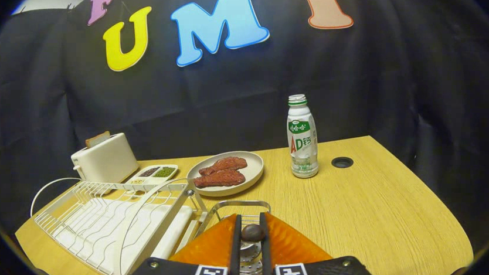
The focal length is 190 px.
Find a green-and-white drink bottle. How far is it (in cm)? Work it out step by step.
Position in the image: (302, 138)
Endpoints: (287, 138), (316, 134)
Apparent size = √((316 − 287)² + (138 − 134)²) = 29 px
Real size ≈ 5.9 cm
Distance from the camera = focal length × real size ÷ apparent size = 190 × 5.9 ÷ 29 = 38.7 cm
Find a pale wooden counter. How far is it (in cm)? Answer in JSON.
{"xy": [385, 226], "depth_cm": 20.4}
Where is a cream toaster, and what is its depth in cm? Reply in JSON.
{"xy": [105, 158], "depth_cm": 48.1}
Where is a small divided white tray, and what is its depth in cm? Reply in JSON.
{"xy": [154, 173], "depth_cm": 53.8}
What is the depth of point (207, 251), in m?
0.086
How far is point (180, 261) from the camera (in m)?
0.073
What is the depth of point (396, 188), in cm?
27.6
